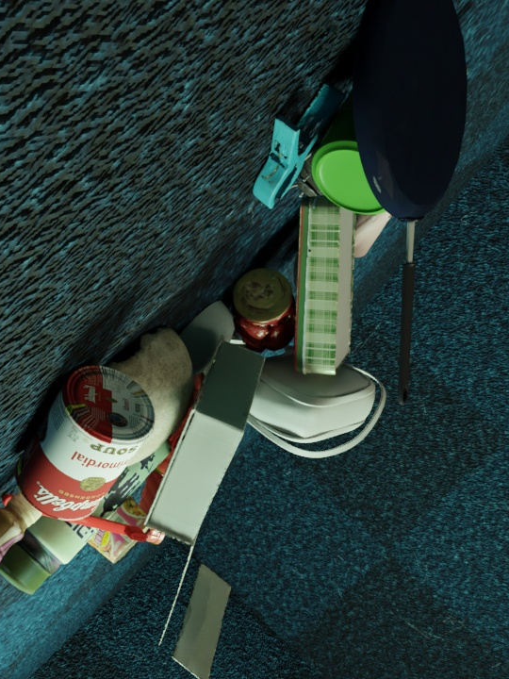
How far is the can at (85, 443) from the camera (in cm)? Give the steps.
Edges: (123, 374), (43, 514)
Real span parallel to the image plane ≈ 14.4 cm
Apparent span = √((123 - 43)² + (514 - 374)²) = 161 px
Focal length ≈ 860 px
Distance from the camera = focal length × real span / apparent span = 860 × 14.4 / 161 = 76.9 cm
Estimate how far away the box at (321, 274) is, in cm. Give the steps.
Edges: (324, 197), (320, 374)
Real span parallel to the image plane ≈ 20.8 cm
Apparent span = √((324 - 320)² + (374 - 197)²) = 177 px
Distance from the camera = focal length × real span / apparent span = 860 × 20.8 / 177 = 101.1 cm
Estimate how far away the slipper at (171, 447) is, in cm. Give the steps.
Edges: (201, 372), (144, 512)
Real span parallel to the image plane ≈ 19.5 cm
Apparent span = √((201 - 144)² + (512 - 372)²) = 151 px
Distance from the camera = focal length × real span / apparent span = 860 × 19.5 / 151 = 111.1 cm
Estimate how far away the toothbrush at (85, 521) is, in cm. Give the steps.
Edges: (1, 497), (149, 537)
Real span parallel to the image plane ≈ 16.5 cm
Apparent span = √((149 - 1)² + (537 - 497)²) = 153 px
Distance from the camera = focal length × real span / apparent span = 860 × 16.5 / 153 = 92.7 cm
